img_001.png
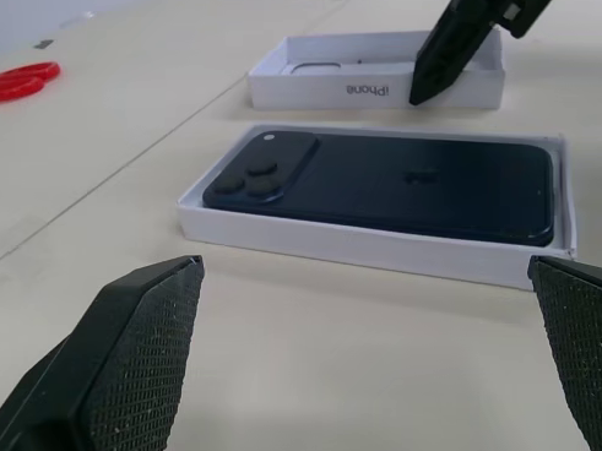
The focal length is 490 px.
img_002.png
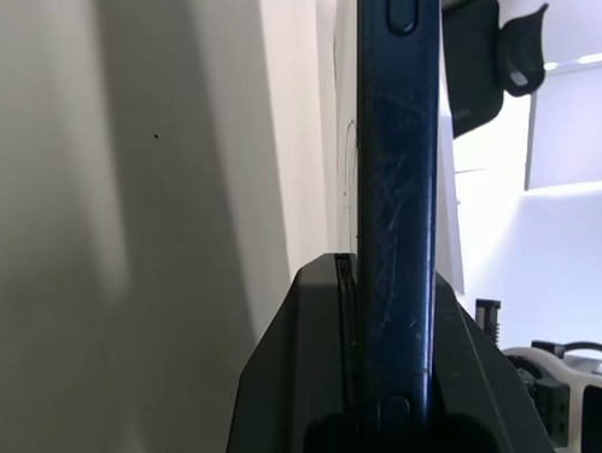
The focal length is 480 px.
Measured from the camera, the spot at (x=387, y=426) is 6.0 centimeters away.
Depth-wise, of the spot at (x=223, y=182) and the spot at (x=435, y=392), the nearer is the spot at (x=435, y=392).
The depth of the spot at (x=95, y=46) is 9.6 centimeters.
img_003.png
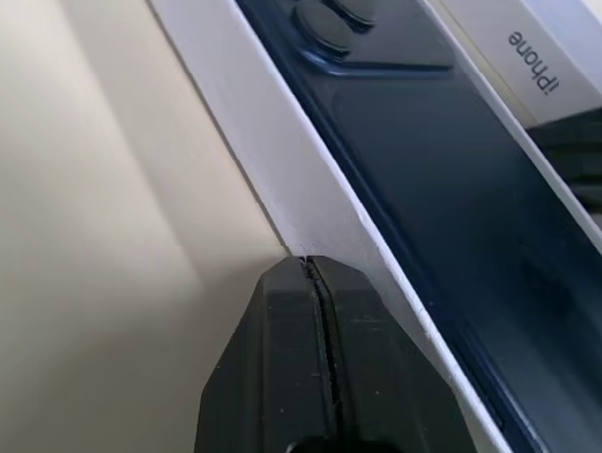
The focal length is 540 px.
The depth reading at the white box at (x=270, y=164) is 10.4 centimeters.
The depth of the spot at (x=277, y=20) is 11.1 centimeters.
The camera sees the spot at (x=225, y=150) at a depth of 11.8 centimeters.
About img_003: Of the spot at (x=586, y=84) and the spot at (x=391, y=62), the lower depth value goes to the spot at (x=391, y=62).
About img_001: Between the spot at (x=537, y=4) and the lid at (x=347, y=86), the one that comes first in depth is the spot at (x=537, y=4).
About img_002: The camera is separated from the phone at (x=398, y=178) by 6.0 centimeters.
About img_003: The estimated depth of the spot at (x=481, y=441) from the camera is 8.2 centimeters.
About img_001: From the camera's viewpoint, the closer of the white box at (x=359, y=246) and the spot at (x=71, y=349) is the spot at (x=71, y=349).
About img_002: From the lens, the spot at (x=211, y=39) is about 13.9 centimeters away.
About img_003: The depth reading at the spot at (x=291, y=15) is 11.5 centimeters.
